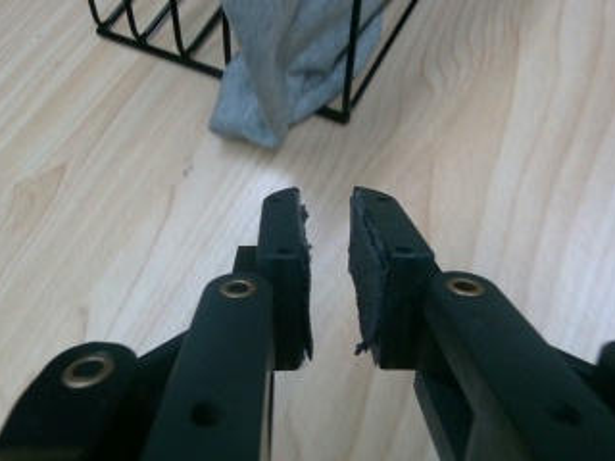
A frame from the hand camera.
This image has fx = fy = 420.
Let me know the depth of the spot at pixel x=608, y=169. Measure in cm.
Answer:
about 16.1 centimetres
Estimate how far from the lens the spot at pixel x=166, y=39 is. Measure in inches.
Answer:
about 9.1 inches
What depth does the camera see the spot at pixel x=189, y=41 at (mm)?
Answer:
about 226 millimetres
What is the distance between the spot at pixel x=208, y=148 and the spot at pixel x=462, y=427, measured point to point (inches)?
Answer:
about 6.4 inches
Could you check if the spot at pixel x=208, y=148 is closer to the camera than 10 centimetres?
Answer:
no
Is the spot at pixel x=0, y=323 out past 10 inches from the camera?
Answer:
no
